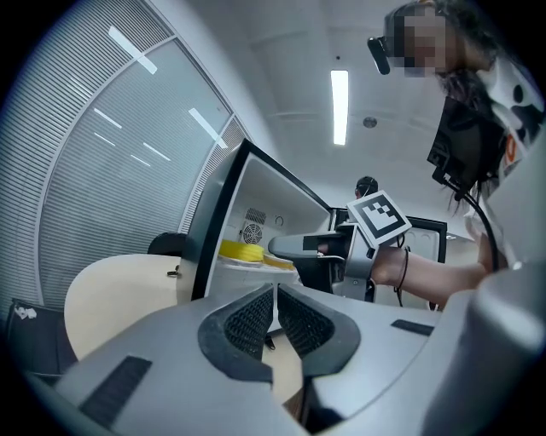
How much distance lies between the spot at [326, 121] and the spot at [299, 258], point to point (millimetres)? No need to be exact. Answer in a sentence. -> The distance separating the spot at [326, 121] and the spot at [299, 258] is roughly 2715 millimetres.
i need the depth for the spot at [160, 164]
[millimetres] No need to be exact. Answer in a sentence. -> Relative to the camera, the spot at [160, 164] sits at a depth of 795 millimetres.
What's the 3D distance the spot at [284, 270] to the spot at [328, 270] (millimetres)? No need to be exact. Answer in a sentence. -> The segment joining the spot at [284, 270] and the spot at [328, 270] has a length of 244 millimetres.
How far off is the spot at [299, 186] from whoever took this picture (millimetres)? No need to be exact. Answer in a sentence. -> The range from the camera to the spot at [299, 186] is 345 millimetres.
